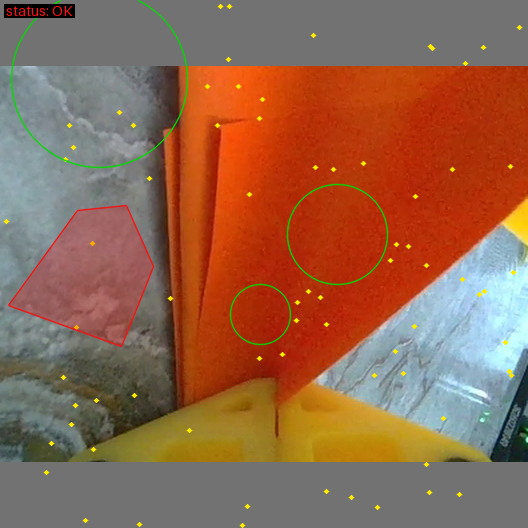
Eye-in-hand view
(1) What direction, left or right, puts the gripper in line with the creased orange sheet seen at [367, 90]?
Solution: Pretty sure it's right.
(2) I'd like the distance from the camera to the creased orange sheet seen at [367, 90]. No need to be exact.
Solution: About 7 cm.
